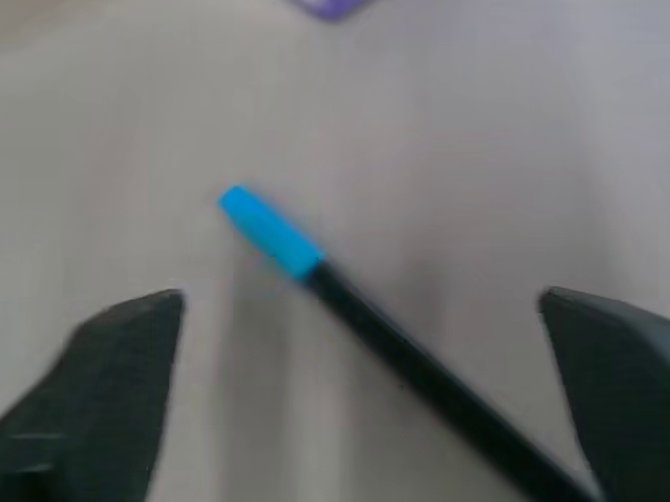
**Any black pen in view? Yes or no?**
yes

**how far between pixel (553, 107) and pixel (72, 340)
Measure in mm.**
144 millimeters

**camera to pixel (426, 292) distance pls
Measure in mm.**
134 millimeters

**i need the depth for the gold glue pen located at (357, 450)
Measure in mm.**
I can't tell, because I don't see any gold glue pen.

